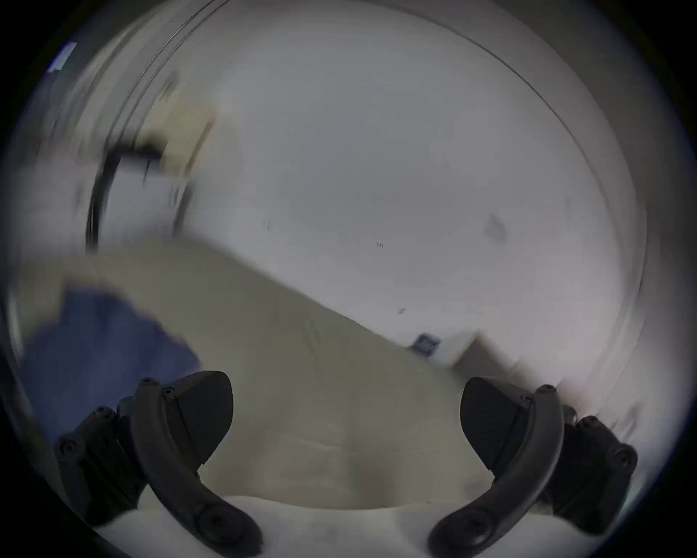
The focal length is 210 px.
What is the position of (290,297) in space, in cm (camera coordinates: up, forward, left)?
(-8.9, 100.7, 29.2)

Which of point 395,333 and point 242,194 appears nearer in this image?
point 242,194

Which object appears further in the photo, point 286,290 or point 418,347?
point 418,347

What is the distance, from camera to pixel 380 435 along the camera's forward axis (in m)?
0.482

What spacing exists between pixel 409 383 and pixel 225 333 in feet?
2.554

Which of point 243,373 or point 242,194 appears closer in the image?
point 243,373

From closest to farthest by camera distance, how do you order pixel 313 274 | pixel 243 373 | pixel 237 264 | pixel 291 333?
pixel 243 373 → pixel 291 333 → pixel 237 264 → pixel 313 274

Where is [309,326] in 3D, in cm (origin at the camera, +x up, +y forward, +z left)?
(-19.6, 85.2, 16.9)

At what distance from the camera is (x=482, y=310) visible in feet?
4.181

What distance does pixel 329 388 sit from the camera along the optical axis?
56.6cm

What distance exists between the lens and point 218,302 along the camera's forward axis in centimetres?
62.2

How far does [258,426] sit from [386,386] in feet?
1.726

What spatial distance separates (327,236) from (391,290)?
493mm

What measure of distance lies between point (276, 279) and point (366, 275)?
530mm

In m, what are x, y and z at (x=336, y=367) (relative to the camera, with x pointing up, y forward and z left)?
(-0.308, 0.680, 0.044)

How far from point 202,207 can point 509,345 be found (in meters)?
2.574

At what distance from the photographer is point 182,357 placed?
351mm

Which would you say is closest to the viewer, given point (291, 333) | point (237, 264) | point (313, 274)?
point (291, 333)

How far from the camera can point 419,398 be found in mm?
754

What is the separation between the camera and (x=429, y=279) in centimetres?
120.5

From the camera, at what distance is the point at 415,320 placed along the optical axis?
1.269 m

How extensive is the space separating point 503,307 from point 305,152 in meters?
1.728

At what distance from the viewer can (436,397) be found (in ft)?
2.685
